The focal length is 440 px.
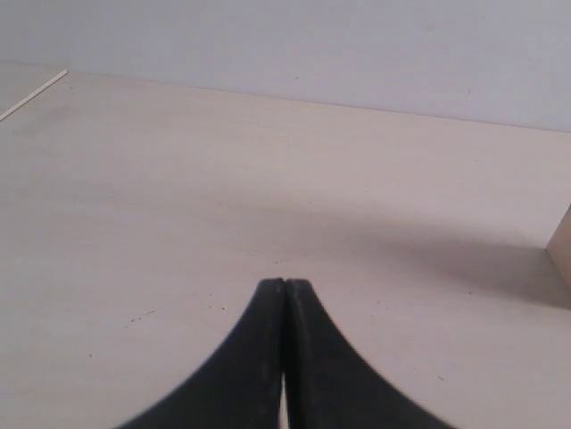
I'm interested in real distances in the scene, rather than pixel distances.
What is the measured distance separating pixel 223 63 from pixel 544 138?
0.467 metres

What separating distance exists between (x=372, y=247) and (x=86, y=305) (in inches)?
9.47

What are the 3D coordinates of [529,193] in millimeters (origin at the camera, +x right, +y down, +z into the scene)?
(278, -1, 503)

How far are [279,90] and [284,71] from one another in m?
0.031

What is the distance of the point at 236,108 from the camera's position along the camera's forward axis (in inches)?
24.14

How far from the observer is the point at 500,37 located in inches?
22.83

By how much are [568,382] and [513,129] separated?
0.424m

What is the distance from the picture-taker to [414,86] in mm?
629

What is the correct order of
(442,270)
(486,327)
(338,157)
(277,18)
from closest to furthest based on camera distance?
1. (486,327)
2. (442,270)
3. (338,157)
4. (277,18)

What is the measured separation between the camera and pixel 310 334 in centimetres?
8.7

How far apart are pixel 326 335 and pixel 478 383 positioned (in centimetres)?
26.4

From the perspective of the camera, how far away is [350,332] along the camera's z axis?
0.322m

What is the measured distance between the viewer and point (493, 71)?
60.6cm

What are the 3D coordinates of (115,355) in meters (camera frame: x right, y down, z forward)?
(-0.110, 0.105, 0.291)

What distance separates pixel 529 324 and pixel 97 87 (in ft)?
1.945

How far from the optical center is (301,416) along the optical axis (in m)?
0.069

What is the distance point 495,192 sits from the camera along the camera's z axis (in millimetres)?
498

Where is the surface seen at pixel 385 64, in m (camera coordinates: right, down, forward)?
(0.142, -0.181, 0.614)

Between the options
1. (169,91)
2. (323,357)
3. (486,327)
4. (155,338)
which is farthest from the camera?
(169,91)

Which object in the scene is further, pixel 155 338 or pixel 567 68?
pixel 567 68

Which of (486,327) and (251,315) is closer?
(251,315)

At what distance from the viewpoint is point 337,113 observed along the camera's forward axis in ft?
2.067
